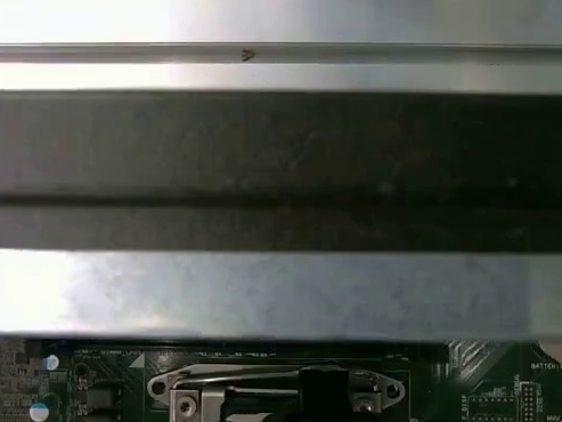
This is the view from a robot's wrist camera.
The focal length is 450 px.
> Does the spot at (498, 17) sit beyond the 0.47 metres mark from the camera?
No
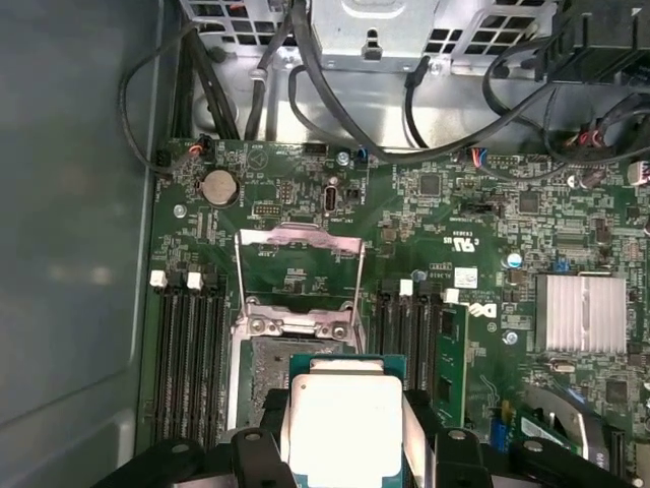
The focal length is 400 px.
> Does the spot at (568, 68) sit beyond the 0.1 metres mark from the camera?
Yes
